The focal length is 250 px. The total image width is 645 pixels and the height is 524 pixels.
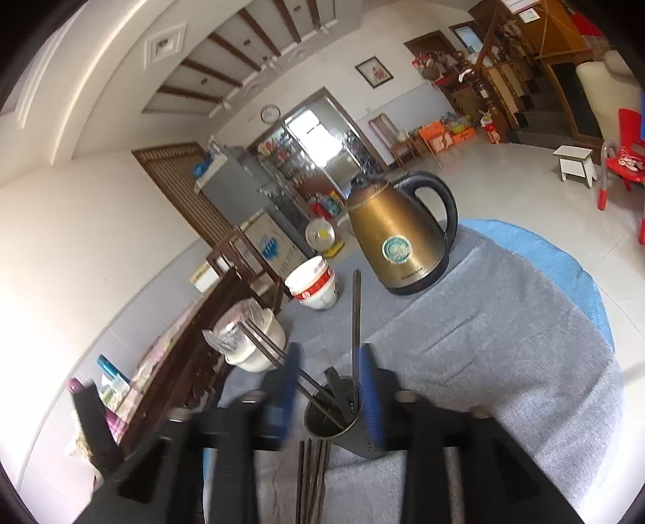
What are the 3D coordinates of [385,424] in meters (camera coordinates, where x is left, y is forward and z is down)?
(-0.019, 0.068, 0.044)

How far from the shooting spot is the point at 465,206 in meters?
1.745

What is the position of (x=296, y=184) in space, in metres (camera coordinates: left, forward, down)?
(0.550, 4.379, -1.868)

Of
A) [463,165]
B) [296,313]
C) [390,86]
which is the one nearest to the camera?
[296,313]

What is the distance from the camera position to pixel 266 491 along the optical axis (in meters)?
0.297

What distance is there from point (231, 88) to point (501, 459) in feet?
14.299

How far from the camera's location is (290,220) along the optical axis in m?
3.019

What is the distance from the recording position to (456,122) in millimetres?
3037

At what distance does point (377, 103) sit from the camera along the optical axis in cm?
352.5

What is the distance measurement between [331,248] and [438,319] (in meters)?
2.499

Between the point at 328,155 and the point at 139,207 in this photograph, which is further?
the point at 328,155

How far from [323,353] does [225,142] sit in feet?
16.029

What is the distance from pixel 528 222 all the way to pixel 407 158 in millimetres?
3348

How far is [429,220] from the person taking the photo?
0.409 meters

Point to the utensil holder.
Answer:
[343,427]

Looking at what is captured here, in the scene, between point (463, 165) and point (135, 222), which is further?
point (463, 165)

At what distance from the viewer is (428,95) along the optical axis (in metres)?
3.302

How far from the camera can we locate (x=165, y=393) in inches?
20.27
